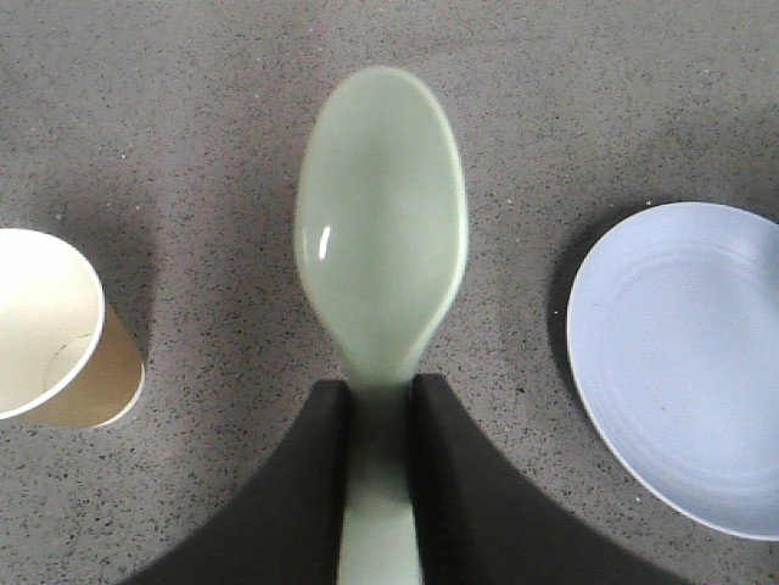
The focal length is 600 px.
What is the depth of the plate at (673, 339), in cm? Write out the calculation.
Actual span ≈ 20.3 cm
Opposite edges: (673, 204), (673, 506)
Span in the image = 506 - 204 = 302 px
Depth = focal length × actual span / span in the image = 600 × 20.3 / 302 = 40.3 cm
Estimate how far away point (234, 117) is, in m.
0.47
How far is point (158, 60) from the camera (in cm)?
48.5
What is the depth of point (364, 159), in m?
0.13
